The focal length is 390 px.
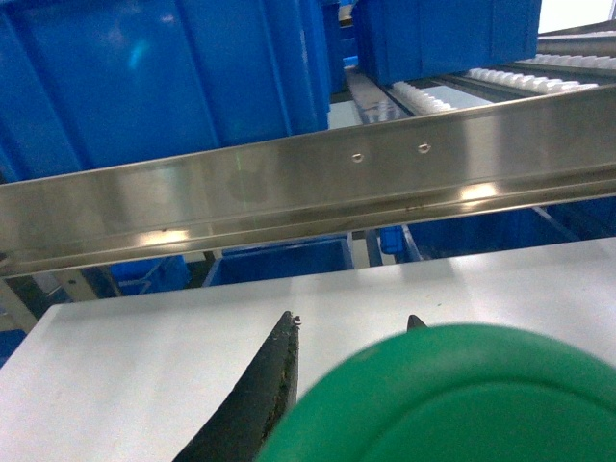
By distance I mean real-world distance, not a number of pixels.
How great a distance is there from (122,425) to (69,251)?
199 mm

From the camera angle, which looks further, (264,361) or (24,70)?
(24,70)

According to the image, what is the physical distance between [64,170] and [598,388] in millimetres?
434

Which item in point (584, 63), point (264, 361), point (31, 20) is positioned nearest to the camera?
point (264, 361)

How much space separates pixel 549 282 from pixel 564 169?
12.0 centimetres

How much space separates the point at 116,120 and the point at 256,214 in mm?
150

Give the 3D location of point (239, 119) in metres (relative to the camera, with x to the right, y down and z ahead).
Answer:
(-0.067, -0.104, 0.340)

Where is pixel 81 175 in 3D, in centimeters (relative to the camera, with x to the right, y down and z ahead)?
(-21.7, -5.8, 35.6)

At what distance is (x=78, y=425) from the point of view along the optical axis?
358 millimetres

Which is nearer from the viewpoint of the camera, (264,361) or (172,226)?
(264,361)

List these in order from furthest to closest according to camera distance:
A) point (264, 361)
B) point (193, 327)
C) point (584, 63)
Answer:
point (584, 63) → point (193, 327) → point (264, 361)

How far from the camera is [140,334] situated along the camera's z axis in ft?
1.436

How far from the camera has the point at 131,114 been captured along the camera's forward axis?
1.123 ft

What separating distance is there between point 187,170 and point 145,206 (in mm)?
59

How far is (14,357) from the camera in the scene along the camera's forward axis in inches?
17.77

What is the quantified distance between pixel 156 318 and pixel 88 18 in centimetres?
30.9

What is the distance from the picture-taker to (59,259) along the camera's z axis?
433 millimetres

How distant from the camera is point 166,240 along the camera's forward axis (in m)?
0.407

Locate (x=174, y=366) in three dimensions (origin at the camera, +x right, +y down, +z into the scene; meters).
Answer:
(-0.143, 0.131, 0.393)

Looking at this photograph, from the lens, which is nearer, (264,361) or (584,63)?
(264,361)

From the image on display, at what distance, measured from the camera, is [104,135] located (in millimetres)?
353

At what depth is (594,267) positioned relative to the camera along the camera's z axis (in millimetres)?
405

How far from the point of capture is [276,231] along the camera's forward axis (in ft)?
1.286
